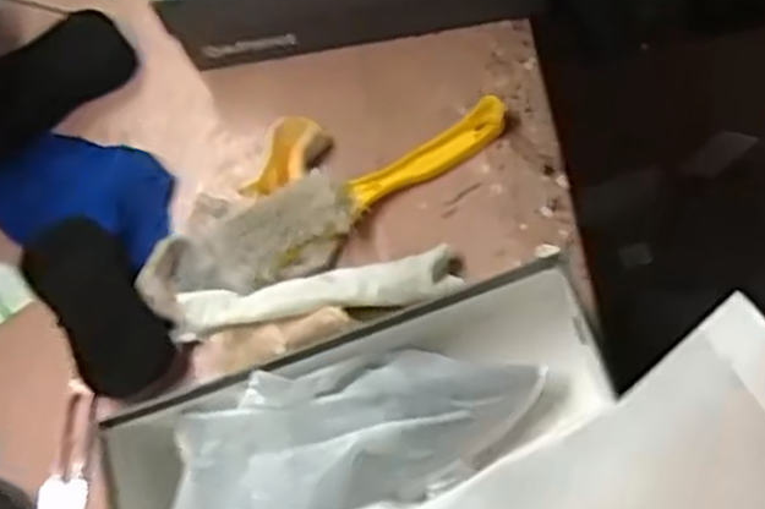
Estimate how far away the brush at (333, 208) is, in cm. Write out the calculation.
Opposite edges: (176, 277), (504, 132)
Actual size across the view: about 26.0 cm
Apparent size = sqrt((504 - 176)^2 + (277 - 132)^2) = 359 px
Focal length: about 970 px
Distance from the camera = focal length * actual size / apparent size = 970 * 26.0 / 359 = 70.3 cm
